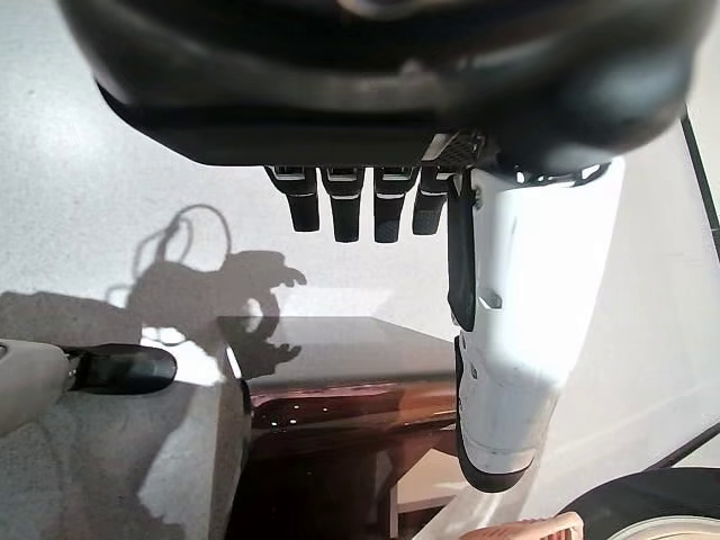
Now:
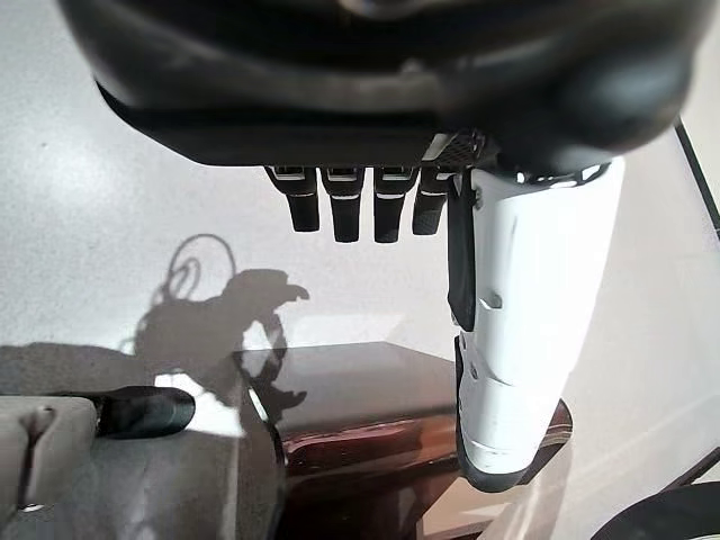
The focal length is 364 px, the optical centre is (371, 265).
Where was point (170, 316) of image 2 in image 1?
[159, 277]
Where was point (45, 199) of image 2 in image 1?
[31, 149]
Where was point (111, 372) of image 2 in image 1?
[94, 328]
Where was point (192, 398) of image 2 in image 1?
[174, 359]
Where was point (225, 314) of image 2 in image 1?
[212, 278]
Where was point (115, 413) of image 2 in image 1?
[93, 368]
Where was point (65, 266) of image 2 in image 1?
[50, 218]
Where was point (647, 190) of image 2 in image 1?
[647, 184]
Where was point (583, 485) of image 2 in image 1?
[557, 467]
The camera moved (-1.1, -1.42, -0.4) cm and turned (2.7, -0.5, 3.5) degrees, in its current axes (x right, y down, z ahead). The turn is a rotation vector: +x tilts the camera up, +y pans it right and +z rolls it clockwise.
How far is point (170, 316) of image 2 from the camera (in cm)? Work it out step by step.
Match in image 1: (159, 277)
Lens distortion: small
Without the rotation = (159, 277) rotated by (-2.7, 0.5, -3.5) degrees = (164, 307)
Disparity in y = 307 - 316 = -9 px, too small to triangulate
Depth: about 53.2 cm
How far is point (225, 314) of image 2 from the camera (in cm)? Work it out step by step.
Match in image 1: (212, 278)
Lens distortion: small
Without the rotation = (212, 278) rotated by (-2.7, 0.5, -3.5) degrees = (217, 305)
Disparity in y = 305 - 314 = -9 px, too small to triangulate
Depth: about 56.6 cm
